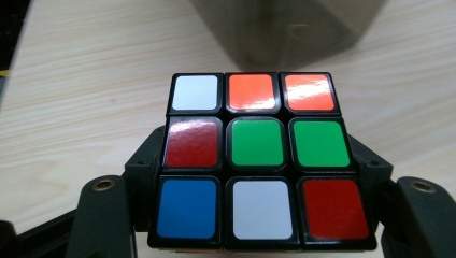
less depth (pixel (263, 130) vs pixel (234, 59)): pixel (263, 130)
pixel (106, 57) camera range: 0.217m
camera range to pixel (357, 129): 0.171m
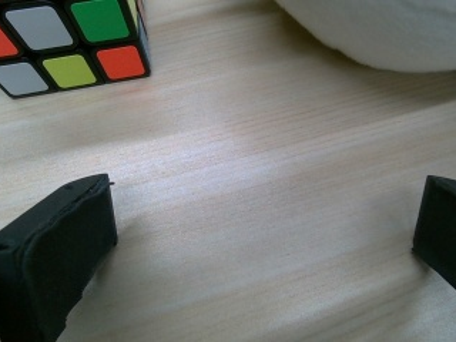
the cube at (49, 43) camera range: 0.107m
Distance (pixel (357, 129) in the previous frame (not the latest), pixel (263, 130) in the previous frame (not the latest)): 0.134m
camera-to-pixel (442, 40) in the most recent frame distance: 0.087m
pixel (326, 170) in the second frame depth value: 0.108m
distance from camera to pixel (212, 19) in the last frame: 0.144m
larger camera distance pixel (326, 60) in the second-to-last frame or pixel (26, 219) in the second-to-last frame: pixel (326, 60) in the second-to-last frame
